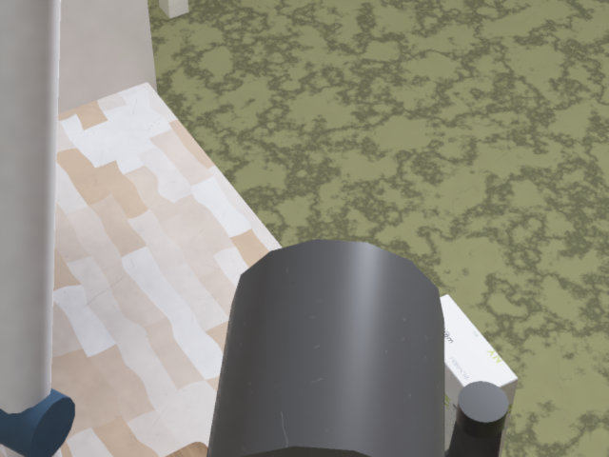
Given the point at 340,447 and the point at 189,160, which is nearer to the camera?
the point at 340,447

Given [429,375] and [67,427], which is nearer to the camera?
[429,375]

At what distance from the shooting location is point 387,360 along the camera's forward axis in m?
0.496

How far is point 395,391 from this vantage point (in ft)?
1.596

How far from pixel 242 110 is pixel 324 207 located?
0.363 metres

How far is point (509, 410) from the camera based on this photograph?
888 millimetres

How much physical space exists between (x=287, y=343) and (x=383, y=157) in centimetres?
211.8

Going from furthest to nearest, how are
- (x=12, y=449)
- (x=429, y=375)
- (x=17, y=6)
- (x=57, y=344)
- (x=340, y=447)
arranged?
(x=57, y=344), (x=12, y=449), (x=17, y=6), (x=429, y=375), (x=340, y=447)

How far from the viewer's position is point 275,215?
247.1 cm

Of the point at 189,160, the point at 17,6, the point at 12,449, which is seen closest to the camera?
the point at 17,6

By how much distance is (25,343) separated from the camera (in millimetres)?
812

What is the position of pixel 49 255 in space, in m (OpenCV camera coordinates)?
(-0.170, 0.018, 0.786)

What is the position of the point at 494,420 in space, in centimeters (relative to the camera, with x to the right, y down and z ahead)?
(11.2, 11.3, 69.4)

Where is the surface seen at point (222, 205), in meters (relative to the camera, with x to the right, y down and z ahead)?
(-0.087, -0.025, 1.247)

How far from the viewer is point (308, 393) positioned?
47.6 centimetres

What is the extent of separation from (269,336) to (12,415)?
40.0 cm

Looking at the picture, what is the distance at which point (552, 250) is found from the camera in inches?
94.64

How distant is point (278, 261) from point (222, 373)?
0.186 feet

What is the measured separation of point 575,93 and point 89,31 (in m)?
1.697

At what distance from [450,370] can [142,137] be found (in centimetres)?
57.8

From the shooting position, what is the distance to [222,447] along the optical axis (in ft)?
1.589

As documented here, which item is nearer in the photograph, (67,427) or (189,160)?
(67,427)

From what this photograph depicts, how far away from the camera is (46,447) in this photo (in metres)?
0.862
